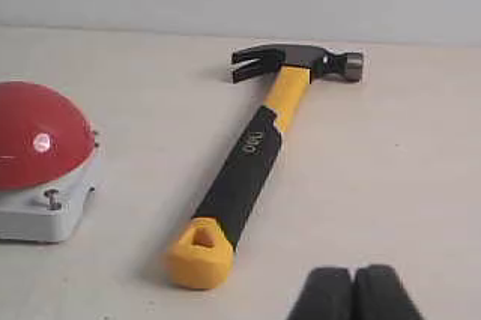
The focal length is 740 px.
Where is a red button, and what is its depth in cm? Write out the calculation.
Location: (9, 160)
Edges: (3, 240), (14, 81)
Span in the image = √((14 - 3)² + (240 - 81)²) = 159 px
Real span ≈ 8.6 cm
Depth = focal length · real span / span in the image = 740 · 8.6 / 159 = 40.0 cm
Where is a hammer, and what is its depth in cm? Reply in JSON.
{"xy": [250, 169], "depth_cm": 44.4}
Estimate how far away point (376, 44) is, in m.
0.68
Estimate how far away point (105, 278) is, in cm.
39.1
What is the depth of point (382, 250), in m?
0.42
